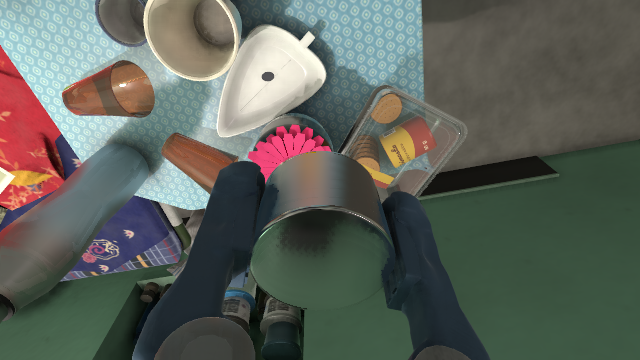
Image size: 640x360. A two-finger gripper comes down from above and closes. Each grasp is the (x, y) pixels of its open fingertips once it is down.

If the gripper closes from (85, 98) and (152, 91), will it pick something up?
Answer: No

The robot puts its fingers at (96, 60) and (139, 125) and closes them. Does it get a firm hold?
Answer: Yes

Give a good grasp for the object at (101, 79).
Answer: [[84, 66], [117, 120]]

